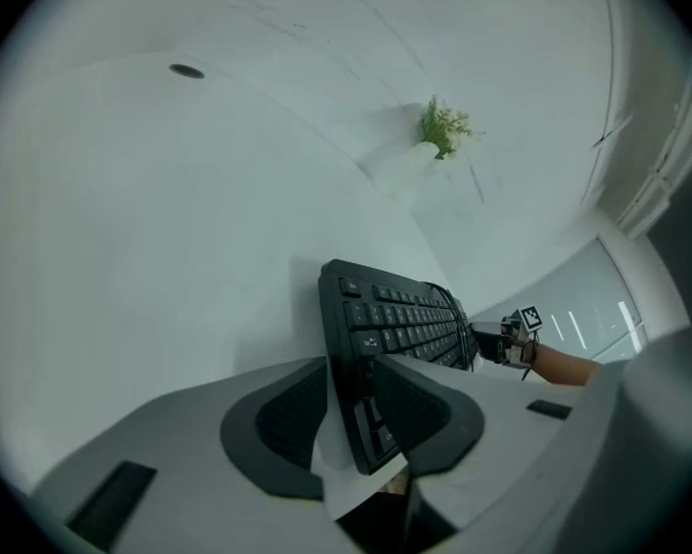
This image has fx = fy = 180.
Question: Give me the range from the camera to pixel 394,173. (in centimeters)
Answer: 44.3 centimeters

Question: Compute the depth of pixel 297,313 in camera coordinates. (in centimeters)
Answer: 15.7 centimeters

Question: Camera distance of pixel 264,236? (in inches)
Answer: 6.5 inches

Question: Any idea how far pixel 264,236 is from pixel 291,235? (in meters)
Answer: 0.032 meters

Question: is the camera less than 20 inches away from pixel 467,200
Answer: No

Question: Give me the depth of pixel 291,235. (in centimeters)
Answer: 19.1 centimeters

